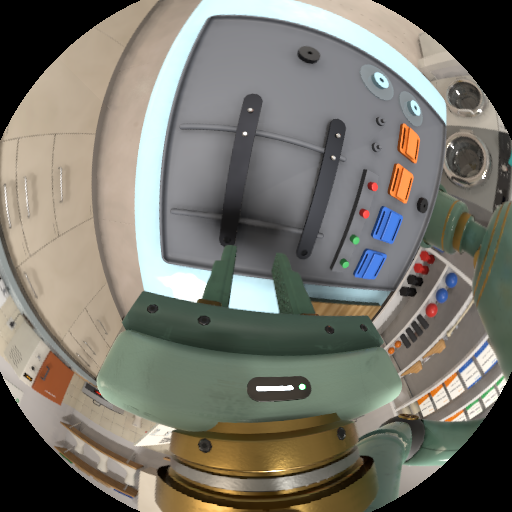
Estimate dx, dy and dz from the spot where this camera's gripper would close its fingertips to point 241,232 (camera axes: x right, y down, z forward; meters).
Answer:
(-0.018, -0.033, 0.068)

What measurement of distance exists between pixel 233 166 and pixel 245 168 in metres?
0.014

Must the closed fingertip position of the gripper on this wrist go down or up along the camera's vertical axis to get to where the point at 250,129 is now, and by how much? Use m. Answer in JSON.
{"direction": "up", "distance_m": 0.140}

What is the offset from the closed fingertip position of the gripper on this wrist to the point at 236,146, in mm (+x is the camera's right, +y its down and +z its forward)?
(-20, -122, 5)

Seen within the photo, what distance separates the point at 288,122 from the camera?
0.153 metres

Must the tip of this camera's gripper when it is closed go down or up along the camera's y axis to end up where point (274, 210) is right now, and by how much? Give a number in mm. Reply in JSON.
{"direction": "up", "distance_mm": 60}

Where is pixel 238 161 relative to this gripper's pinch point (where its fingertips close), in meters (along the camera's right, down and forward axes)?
(-0.018, -0.107, 0.014)

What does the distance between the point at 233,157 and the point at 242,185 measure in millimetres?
34

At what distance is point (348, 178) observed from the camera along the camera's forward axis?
0.186 metres

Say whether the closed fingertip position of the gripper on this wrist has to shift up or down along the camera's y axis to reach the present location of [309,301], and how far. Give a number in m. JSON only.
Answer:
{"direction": "down", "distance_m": 0.025}

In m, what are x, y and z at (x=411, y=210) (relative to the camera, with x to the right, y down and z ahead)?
(0.278, -0.081, 0.204)

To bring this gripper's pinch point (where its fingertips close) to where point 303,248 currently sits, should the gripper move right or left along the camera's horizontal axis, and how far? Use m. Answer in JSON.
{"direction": "right", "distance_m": 0.065}

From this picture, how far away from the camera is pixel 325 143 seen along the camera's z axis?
0.541ft

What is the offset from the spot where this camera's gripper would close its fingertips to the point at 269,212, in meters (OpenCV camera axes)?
(0.018, -0.057, 0.056)

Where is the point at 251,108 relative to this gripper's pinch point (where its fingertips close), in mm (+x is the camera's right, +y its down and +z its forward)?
(-4, -159, -21)

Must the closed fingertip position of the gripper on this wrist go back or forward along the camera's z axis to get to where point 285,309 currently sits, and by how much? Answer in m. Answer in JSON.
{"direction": "back", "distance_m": 0.053}

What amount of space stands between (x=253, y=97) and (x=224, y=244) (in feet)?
0.609

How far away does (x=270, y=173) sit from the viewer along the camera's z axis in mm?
185

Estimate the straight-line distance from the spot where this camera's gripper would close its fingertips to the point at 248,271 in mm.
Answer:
96

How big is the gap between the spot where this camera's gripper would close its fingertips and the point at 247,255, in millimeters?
85
